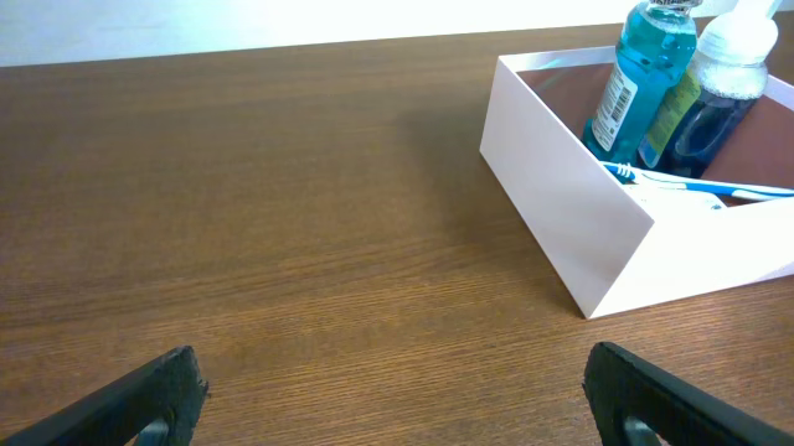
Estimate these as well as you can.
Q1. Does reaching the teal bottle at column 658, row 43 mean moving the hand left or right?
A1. Right

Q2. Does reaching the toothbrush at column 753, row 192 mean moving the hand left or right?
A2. Right

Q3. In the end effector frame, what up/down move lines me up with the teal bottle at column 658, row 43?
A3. 63 mm up

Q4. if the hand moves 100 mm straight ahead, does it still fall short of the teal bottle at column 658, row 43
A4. Yes

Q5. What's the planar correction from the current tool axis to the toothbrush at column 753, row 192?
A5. 259 mm right and 35 mm down

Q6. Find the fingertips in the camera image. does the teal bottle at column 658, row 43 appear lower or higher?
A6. Higher

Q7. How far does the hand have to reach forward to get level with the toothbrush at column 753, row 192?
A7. 202 mm

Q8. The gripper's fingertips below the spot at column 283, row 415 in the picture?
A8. No

